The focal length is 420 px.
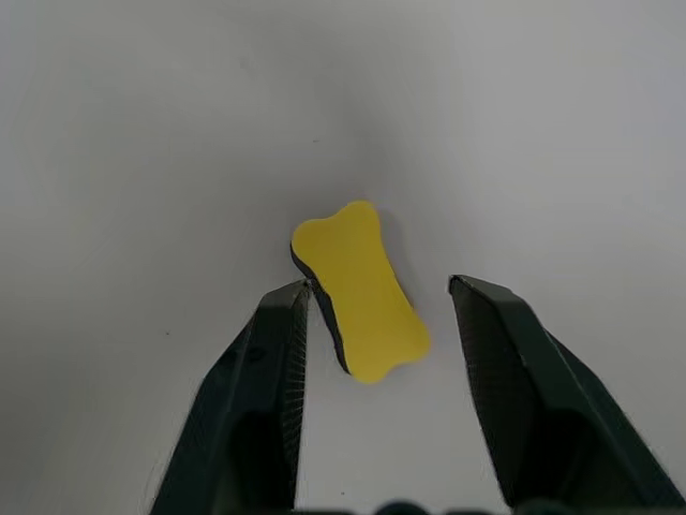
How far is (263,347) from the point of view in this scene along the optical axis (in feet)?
0.231

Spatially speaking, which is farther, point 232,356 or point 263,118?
point 263,118

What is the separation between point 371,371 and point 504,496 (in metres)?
0.079

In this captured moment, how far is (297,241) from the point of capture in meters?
0.162

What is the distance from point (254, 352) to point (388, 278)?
0.342 feet

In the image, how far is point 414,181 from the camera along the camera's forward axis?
0.588ft

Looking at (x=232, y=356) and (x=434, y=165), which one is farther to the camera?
(x=434, y=165)

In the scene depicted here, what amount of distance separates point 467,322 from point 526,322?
19 millimetres

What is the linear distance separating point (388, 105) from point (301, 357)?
0.132m

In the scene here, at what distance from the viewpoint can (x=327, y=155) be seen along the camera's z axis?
6.80 inches

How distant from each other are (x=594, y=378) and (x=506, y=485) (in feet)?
0.080

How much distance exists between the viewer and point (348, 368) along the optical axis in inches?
5.89

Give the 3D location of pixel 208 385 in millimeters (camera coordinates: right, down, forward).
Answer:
(-20, 20, 67)

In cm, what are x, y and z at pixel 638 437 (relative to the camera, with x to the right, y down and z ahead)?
(4.4, 2.6, 6.1)

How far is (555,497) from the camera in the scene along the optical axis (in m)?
0.067

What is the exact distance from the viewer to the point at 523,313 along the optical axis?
0.074m

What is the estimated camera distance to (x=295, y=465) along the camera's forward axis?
7.4 centimetres

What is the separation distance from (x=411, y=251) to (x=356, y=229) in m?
0.026

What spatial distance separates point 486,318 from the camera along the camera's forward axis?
0.079 metres

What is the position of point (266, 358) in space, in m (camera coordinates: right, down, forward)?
(-0.012, 0.016, 0.069)
